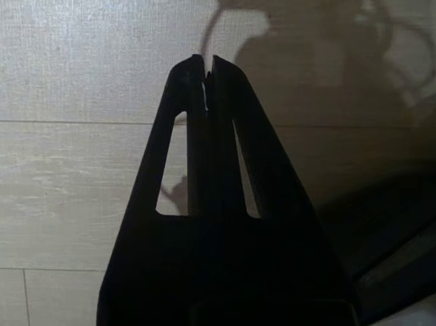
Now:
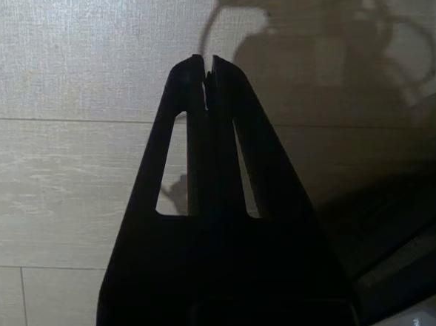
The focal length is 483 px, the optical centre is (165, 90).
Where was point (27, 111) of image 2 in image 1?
[30, 113]
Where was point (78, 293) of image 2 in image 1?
[81, 294]
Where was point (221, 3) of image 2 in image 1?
[222, 5]
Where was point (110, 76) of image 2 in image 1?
[112, 78]
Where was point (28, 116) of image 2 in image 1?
[30, 118]
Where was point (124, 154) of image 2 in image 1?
[126, 156]
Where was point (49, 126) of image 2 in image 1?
[51, 128]
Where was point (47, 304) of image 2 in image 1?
[50, 306]
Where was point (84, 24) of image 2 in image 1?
[86, 26]
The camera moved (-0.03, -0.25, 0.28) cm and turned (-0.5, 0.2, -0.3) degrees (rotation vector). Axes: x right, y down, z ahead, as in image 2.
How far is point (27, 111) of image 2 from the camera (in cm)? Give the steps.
In image 1: (30, 113)
Lens distortion: small
Corrected for the turn = (30, 113) rotated by (0.5, -0.2, 0.3) degrees = (28, 108)
Shift in y = 108 - 111 = -3 px, too small to triangulate
Estimated depth ≈ 52.1 cm
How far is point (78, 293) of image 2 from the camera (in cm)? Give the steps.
In image 1: (81, 294)
Lens distortion: small
Corrected for the turn = (81, 294) rotated by (0.5, -0.2, 0.3) degrees = (79, 289)
Shift in y = 289 - 293 = -4 px, too small to triangulate
Estimated depth ≈ 60.0 cm
